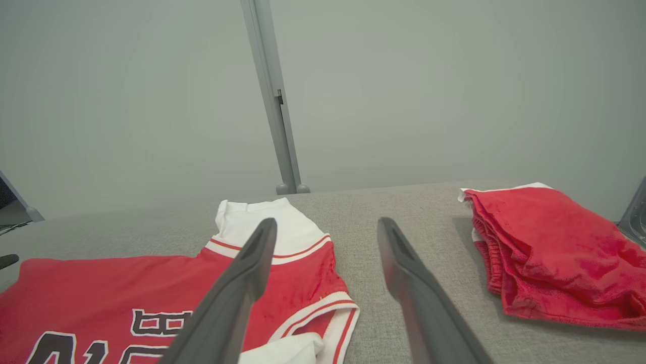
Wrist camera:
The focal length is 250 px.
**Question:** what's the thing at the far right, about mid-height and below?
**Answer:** folded red fabric with some white

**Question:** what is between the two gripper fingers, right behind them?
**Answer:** The grey textured surface is what shows between the fingers.

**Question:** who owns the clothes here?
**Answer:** Can't tell who owns them from the photo.

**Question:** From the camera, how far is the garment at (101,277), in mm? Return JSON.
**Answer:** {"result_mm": 285}

